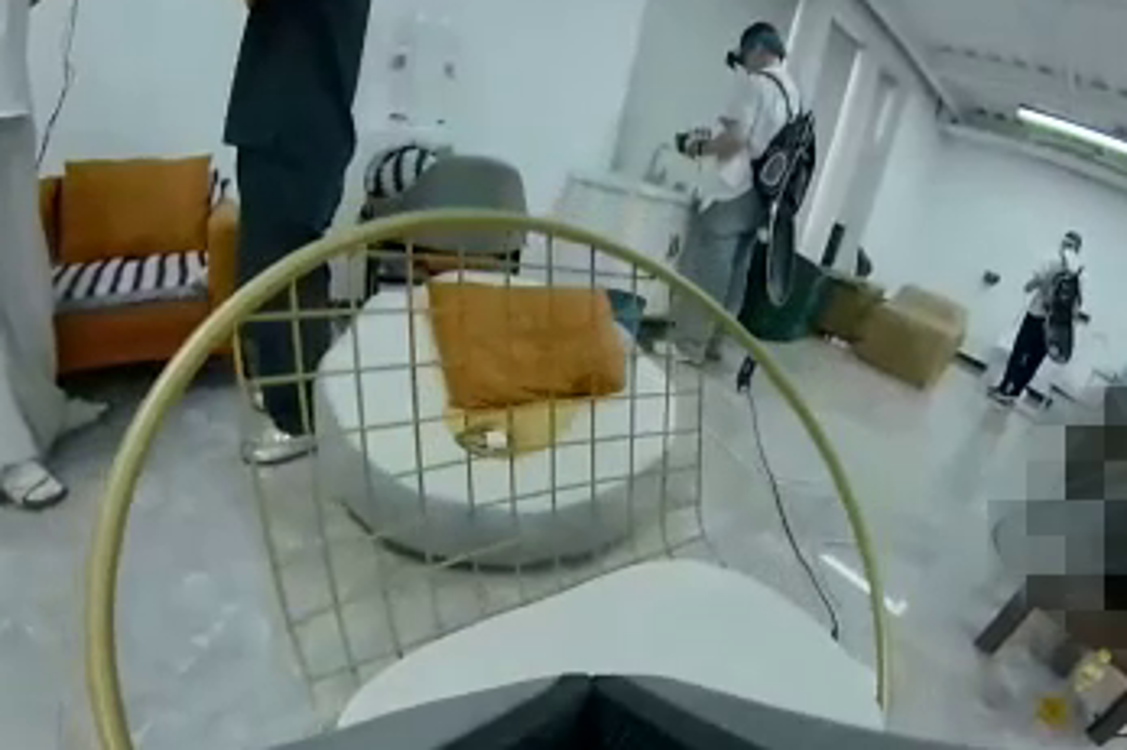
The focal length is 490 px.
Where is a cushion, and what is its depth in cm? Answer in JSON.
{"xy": [511, 345], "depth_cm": 127.6}
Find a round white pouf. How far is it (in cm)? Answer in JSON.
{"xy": [436, 501], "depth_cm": 95.3}
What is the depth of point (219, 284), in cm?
117.6
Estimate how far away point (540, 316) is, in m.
1.321
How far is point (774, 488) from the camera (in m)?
1.589
